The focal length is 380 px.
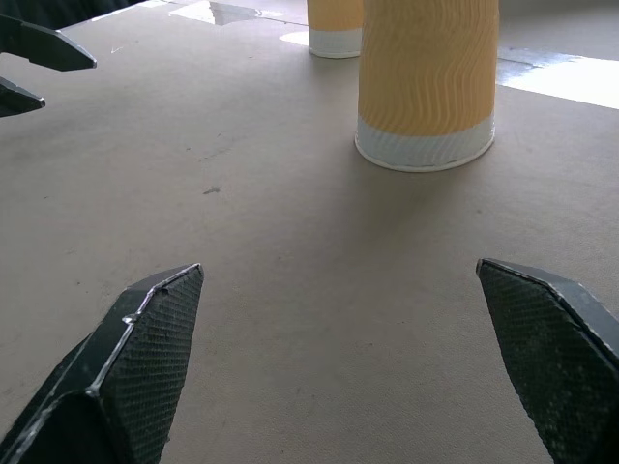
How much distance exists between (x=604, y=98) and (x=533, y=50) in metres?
0.075

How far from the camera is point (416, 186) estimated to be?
0.582ft

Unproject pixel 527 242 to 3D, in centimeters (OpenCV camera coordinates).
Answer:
(8.3, 0.4, 14.1)

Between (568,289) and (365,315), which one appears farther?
(365,315)

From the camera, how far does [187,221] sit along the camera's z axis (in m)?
0.184

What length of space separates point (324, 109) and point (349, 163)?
66 millimetres

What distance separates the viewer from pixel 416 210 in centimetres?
16.5

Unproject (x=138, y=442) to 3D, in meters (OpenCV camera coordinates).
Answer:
(-0.028, 0.035, 0.063)

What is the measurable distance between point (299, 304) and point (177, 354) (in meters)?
0.062

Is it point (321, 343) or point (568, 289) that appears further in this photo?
point (321, 343)

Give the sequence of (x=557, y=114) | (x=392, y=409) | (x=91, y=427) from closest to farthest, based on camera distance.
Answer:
(x=91, y=427) → (x=392, y=409) → (x=557, y=114)

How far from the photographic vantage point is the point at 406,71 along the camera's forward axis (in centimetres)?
16.2

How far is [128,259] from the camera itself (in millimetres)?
172

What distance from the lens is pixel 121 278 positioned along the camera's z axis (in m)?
0.164

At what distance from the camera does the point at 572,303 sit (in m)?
0.068

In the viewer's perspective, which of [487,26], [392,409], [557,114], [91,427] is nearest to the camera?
[91,427]

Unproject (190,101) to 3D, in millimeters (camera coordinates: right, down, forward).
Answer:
(-87, -99, 292)

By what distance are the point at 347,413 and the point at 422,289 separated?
0.050m

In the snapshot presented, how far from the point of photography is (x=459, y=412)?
103mm

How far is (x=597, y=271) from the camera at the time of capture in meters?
0.128

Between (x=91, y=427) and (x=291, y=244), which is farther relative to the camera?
(x=291, y=244)

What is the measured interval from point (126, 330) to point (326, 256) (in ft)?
0.317

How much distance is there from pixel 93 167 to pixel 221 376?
0.188 meters
